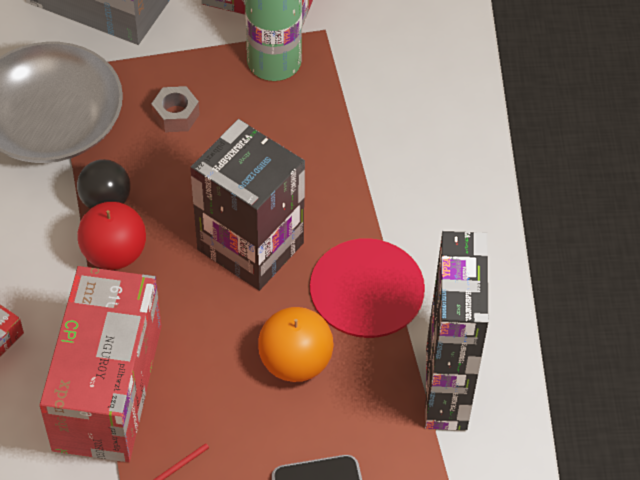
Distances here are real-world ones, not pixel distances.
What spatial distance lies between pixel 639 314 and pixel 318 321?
1145 millimetres

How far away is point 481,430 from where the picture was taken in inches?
55.00

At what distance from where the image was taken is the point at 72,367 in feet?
4.352

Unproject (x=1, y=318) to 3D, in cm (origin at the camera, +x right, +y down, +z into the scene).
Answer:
(-27.4, 6.8, 142.0)

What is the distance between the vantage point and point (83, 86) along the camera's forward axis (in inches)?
62.34

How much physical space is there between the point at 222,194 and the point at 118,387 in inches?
7.35

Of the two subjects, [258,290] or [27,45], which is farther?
[27,45]

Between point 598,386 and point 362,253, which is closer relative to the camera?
point 362,253

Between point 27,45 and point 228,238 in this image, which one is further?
point 27,45

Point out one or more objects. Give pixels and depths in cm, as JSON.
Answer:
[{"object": "bowl", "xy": [55, 101], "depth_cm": 157.8}]

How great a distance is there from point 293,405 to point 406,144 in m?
0.301

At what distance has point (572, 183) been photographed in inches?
100.84

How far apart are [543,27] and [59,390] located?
160.8 centimetres

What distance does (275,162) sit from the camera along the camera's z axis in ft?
4.552

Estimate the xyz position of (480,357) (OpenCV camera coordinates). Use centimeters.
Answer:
(12.6, 9.2, 128.9)

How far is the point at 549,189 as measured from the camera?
2.554 metres

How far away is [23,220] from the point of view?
150.9 cm

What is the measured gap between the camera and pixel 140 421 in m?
1.394
